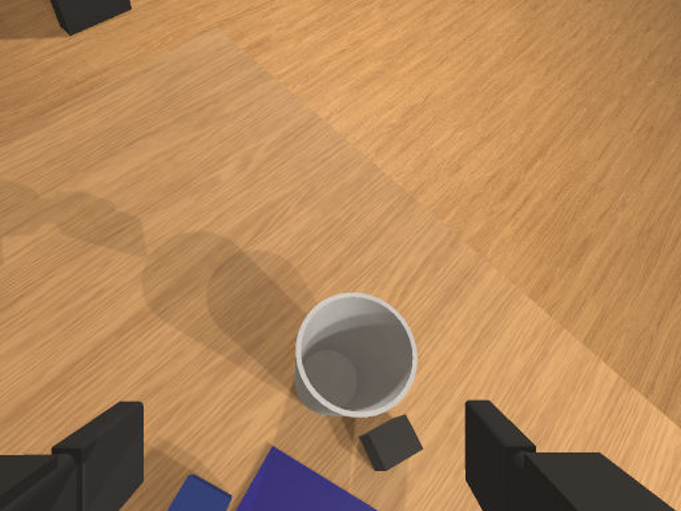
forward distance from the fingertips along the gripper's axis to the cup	23.0 centimeters.
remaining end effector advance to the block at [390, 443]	19.3 centimeters.
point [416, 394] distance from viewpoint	37.1 centimeters.
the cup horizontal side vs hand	Right.
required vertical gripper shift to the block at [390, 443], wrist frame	Down: 8.3 centimeters.
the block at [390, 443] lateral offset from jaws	Right: 4.6 centimeters.
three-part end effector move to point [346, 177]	Right: 1.7 centimeters; up: 12.8 centimeters; forward: 32.1 centimeters.
